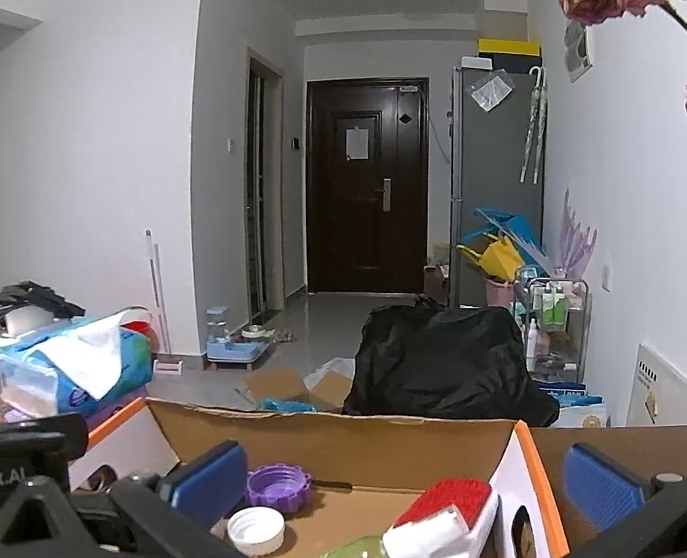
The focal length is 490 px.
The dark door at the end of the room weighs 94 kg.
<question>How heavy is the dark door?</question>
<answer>94 kg</answer>
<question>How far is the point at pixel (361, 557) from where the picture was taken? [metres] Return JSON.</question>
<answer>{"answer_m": 0.21}</answer>
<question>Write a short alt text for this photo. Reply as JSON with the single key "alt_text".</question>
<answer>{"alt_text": "A cardboard box of small items in front of robot grippers, with a black bag and a dark front door behind"}</answer>
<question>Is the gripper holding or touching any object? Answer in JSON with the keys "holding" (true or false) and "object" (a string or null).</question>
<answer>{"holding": false, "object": null}</answer>
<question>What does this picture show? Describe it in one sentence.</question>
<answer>Blue-padded gripper fingers are on either side of an open cardboard box holding a few small items, in a home with a large black bag on the floor and a dark door at the far end.</answer>
